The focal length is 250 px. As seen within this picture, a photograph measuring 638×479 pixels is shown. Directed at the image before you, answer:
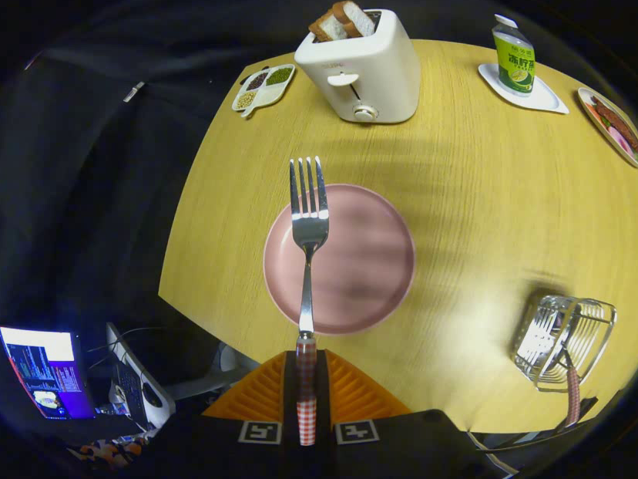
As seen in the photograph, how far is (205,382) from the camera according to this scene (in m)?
0.976

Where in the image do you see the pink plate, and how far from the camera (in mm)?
(364,271), 310 mm

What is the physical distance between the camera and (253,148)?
463mm

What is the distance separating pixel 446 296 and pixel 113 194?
0.957m

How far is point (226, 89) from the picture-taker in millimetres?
779

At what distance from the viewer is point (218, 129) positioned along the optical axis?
1.803 ft

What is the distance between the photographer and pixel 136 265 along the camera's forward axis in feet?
2.472

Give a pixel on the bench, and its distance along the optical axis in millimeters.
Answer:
[488,202], 254 millimeters

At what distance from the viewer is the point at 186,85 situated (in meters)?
0.665

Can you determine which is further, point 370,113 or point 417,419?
point 370,113

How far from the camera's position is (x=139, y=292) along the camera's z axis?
774 mm

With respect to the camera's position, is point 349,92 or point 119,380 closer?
point 349,92

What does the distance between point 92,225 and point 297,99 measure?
0.784 meters

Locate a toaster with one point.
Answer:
(360, 65)

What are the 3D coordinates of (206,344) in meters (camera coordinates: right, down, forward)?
(-0.550, 0.582, 1.051)

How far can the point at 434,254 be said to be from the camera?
0.277 metres

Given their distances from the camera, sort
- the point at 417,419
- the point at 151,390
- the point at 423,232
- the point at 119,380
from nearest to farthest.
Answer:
the point at 417,419, the point at 423,232, the point at 151,390, the point at 119,380

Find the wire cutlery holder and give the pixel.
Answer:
[563,339]

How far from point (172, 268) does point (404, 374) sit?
533 millimetres

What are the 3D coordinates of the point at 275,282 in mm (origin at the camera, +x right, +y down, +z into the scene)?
(-61, 69, 345)

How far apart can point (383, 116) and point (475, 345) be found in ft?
1.185
